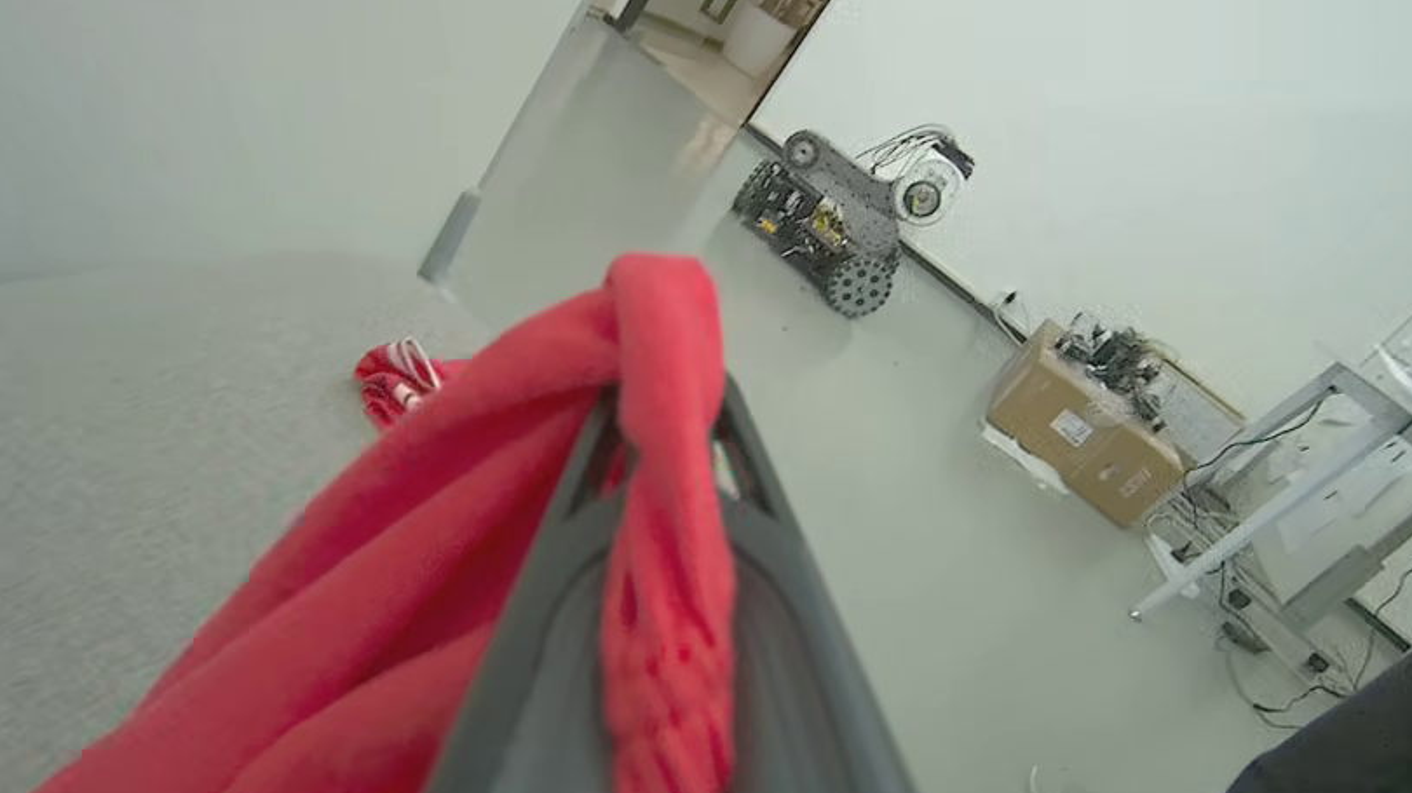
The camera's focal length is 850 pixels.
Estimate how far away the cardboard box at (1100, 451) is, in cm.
280.8
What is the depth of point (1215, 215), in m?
3.23
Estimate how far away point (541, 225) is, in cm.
213.1
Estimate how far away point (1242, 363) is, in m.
3.27
